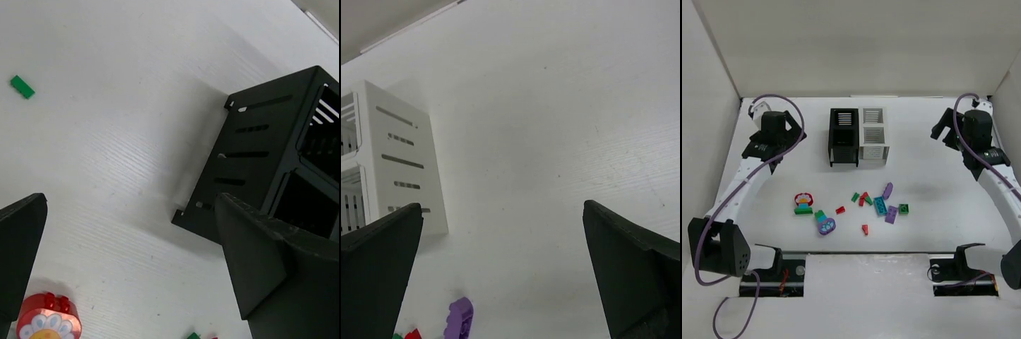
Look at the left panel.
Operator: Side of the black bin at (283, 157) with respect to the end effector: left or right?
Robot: That's right.
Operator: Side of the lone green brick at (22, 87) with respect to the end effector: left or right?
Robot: That's left.
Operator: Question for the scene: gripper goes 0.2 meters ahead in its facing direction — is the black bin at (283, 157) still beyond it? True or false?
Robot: False.
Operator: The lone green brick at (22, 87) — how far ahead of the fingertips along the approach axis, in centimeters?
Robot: Close to 16.7 centimeters.
